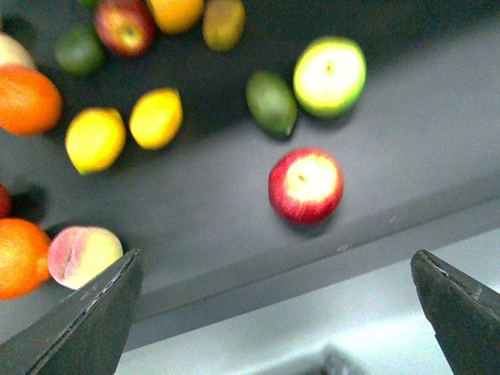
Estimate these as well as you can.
### Operator check: the lemon left or right of TCP?
left

### Is the glossy red apple left or right of the robot hand?
right

